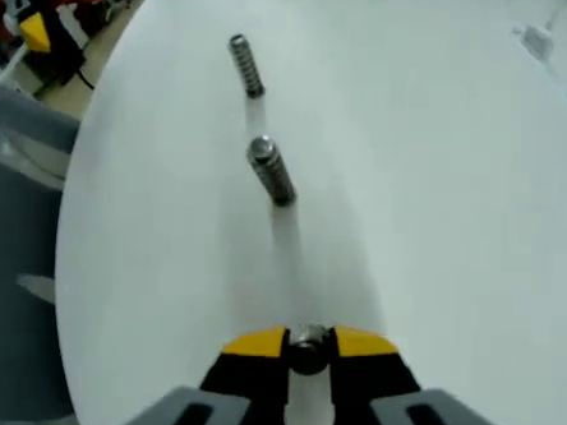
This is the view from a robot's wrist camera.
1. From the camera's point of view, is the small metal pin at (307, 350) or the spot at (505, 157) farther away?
the spot at (505, 157)
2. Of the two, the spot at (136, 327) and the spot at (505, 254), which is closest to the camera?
the spot at (505, 254)
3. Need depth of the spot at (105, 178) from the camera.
0.210 m
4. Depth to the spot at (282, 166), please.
0.130 m
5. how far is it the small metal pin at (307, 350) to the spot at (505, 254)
0.139 m
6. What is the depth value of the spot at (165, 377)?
0.143 m
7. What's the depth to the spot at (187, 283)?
0.162 m
